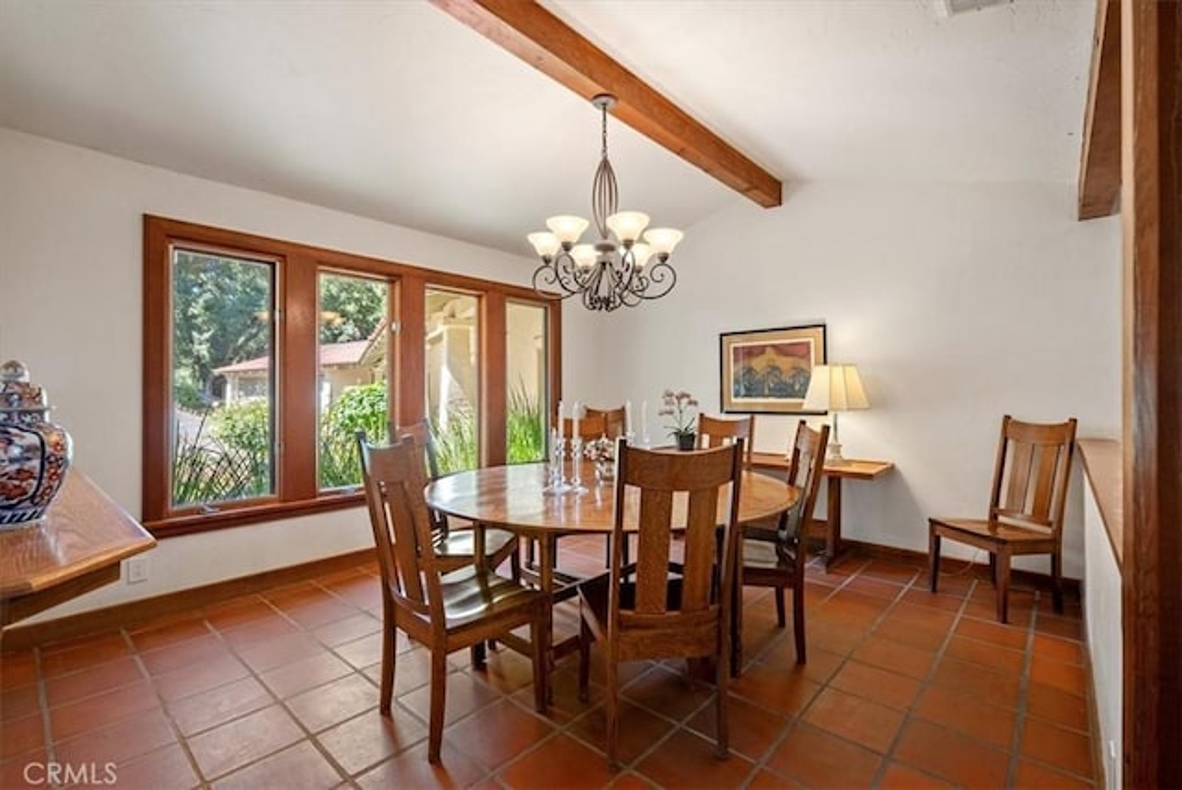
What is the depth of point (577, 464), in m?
2.60
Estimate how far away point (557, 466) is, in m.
2.58
